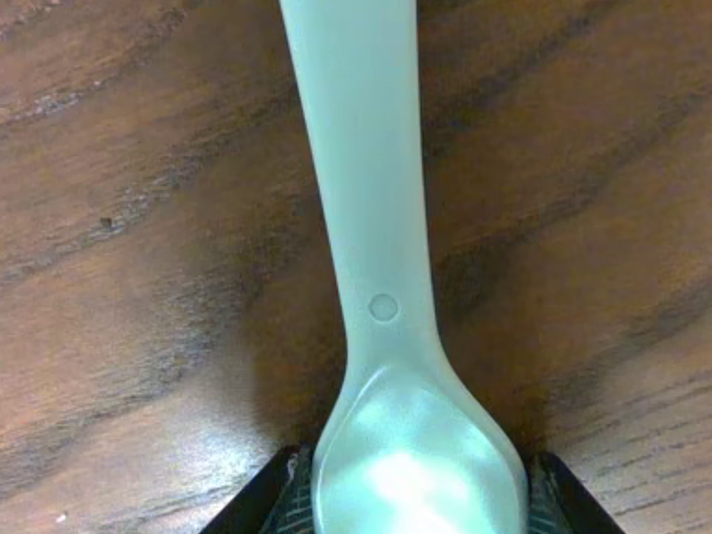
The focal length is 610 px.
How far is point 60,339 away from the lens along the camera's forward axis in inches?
3.88

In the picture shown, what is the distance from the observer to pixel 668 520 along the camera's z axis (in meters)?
0.09

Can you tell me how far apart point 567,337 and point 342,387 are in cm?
3.5

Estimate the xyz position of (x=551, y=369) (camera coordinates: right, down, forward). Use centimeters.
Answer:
(3.0, 1.6, 9.1)

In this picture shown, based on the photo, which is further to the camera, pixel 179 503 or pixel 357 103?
pixel 179 503

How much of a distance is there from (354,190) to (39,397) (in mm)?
62

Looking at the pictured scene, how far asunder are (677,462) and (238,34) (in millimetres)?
93

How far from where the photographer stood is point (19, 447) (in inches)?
4.07

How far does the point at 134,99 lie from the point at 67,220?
0.83 inches

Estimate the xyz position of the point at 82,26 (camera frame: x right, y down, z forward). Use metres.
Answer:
(-0.038, -0.033, 0.088)

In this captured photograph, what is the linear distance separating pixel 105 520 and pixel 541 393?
0.08 m

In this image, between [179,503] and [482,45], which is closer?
[482,45]

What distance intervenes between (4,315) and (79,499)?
33 mm

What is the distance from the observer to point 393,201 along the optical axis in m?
0.08

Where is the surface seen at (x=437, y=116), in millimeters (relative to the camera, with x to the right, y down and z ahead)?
(12, -21, 85)

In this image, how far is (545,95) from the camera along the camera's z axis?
8.3 centimetres

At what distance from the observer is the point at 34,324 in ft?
0.32

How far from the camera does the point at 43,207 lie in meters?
0.09

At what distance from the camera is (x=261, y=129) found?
0.289 feet

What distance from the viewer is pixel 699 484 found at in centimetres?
9.2
